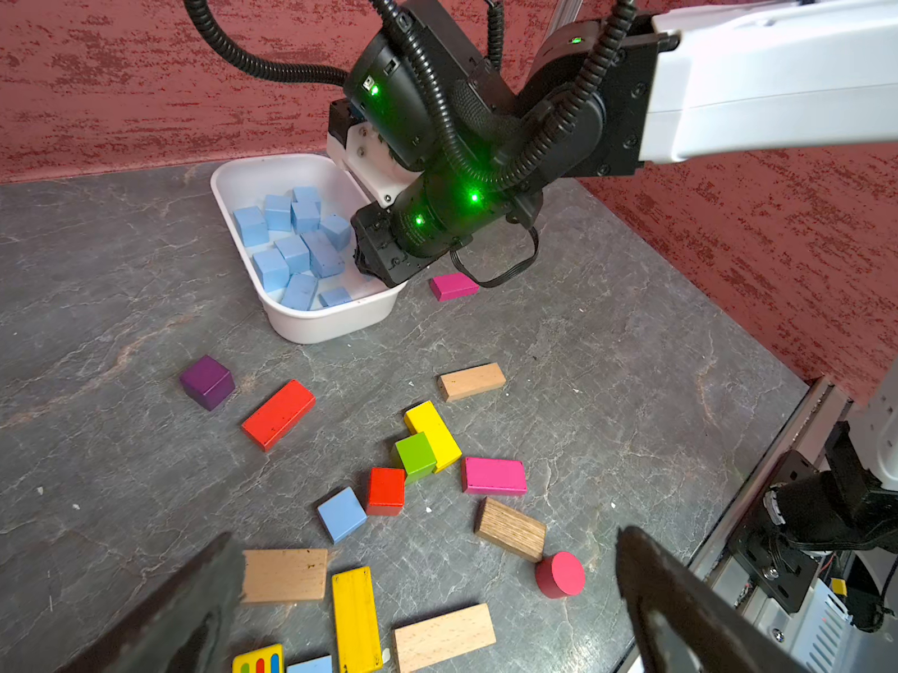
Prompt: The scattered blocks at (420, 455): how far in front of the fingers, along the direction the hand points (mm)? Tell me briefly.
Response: About 193 millimetres along the axis.

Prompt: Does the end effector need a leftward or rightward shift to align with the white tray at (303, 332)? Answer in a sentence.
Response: I'm going with left.

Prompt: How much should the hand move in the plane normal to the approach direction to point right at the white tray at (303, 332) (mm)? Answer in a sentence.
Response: The sideways and vertical offset from the gripper's axis to the white tray at (303, 332) is 126 millimetres to the left and 83 millimetres down.

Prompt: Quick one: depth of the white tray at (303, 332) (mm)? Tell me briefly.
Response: 381 millimetres or so.

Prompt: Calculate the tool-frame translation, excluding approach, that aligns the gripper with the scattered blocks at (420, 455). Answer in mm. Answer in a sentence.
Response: Shift 8 millimetres to the left and 155 millimetres down.

